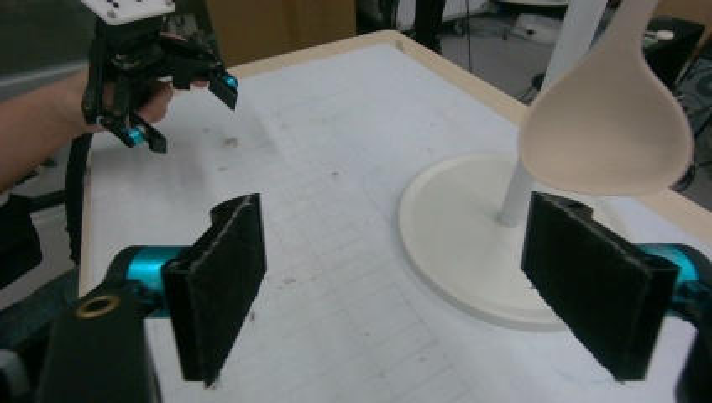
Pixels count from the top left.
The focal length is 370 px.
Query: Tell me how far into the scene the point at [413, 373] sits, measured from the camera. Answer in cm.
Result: ~25.6 centimetres
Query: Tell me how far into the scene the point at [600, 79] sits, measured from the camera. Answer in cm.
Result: ~17.6 centimetres
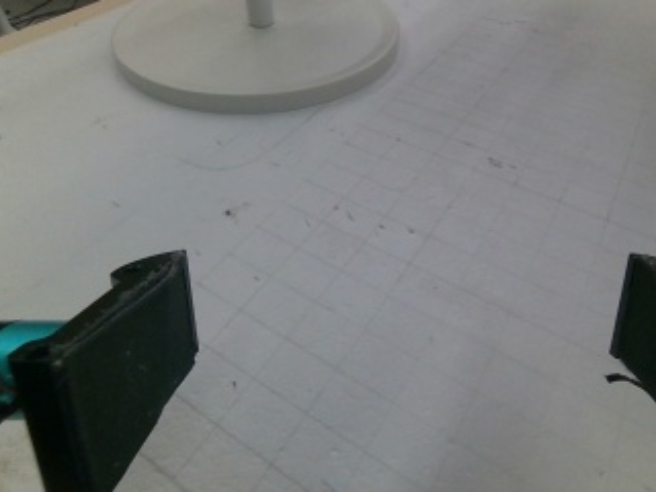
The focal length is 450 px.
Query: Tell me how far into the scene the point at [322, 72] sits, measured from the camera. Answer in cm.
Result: ~29.1 centimetres
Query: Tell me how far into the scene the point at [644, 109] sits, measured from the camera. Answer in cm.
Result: ~28.2 centimetres
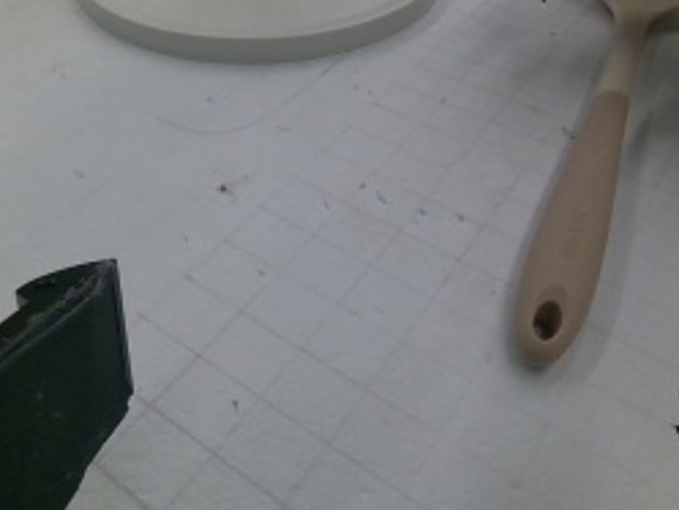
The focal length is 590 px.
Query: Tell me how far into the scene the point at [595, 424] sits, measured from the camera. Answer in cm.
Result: ~16.7 centimetres
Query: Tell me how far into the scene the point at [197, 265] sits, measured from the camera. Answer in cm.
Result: ~20.2 centimetres
